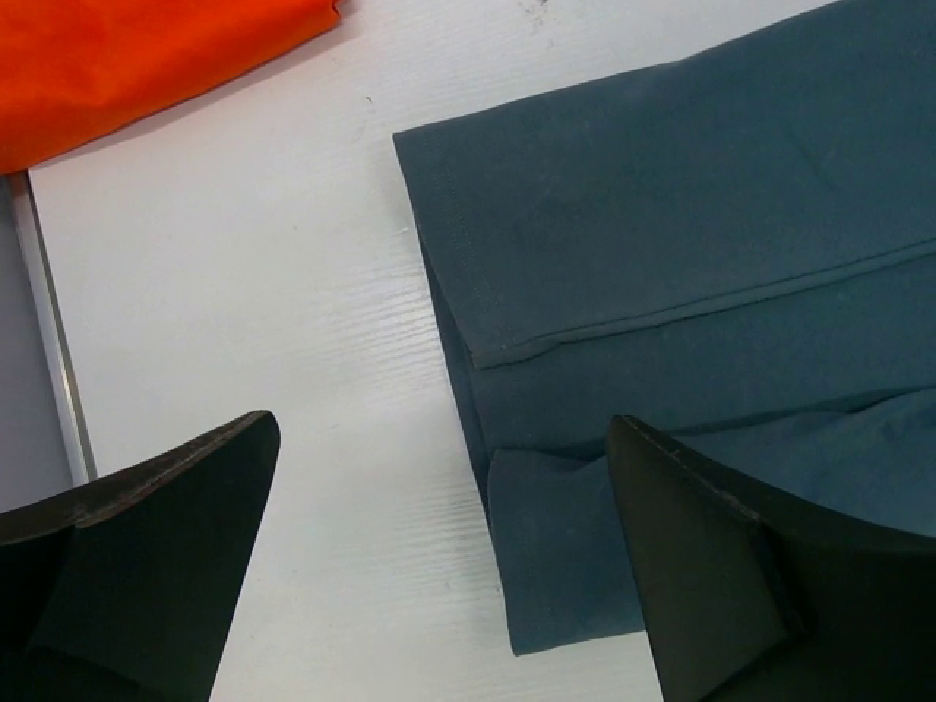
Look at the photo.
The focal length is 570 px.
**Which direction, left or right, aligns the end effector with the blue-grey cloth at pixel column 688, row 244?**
right

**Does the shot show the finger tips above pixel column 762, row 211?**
no

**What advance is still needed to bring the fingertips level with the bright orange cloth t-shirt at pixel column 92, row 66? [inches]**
7.8 inches

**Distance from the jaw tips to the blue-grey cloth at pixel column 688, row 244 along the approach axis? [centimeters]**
12.1 centimeters

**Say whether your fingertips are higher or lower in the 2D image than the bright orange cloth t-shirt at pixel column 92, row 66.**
lower

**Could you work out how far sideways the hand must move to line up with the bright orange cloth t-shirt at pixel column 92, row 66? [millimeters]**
left by 173 millimeters

